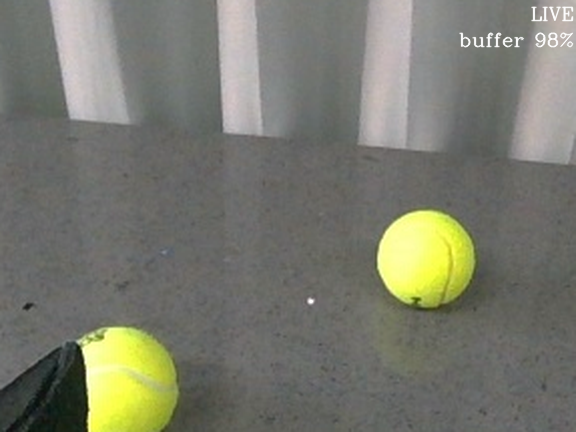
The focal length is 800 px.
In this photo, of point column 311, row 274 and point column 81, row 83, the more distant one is point column 81, row 83.
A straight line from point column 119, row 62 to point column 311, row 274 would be 31 cm long.
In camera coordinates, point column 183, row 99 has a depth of 78 cm.
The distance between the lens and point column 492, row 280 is 59 cm.
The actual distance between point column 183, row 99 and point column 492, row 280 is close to 36 cm.
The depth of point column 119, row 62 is 76 cm.
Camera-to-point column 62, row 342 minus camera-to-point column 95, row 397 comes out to 11 cm.
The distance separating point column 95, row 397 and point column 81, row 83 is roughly 44 cm.
